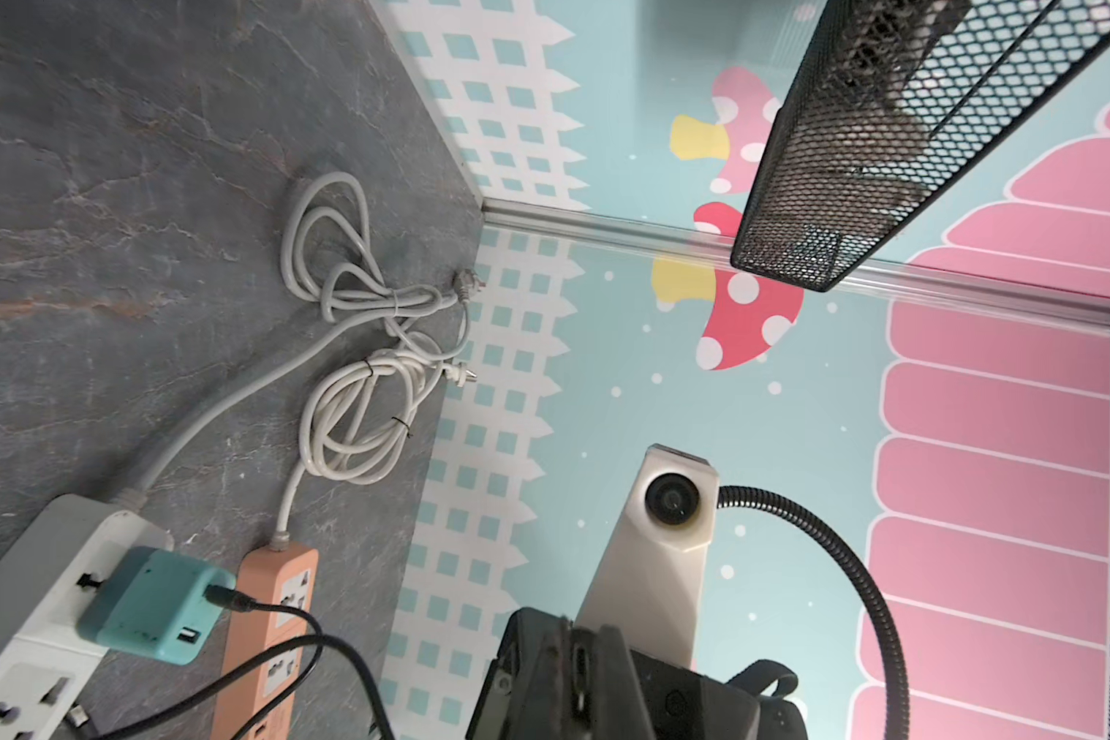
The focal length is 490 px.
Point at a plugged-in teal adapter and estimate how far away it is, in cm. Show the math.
Location: (149, 616)
Edge pixels: (107, 579), (209, 633)
Span in pixels = √((209 − 107)² + (633 − 579)²) = 115 px
Real span ≈ 5.3 cm
Distance from the camera = focal length × real span / span in pixels = 490 × 5.3 / 115 = 22.6 cm
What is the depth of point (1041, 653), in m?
0.636
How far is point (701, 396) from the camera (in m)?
0.734
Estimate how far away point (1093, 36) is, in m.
0.165
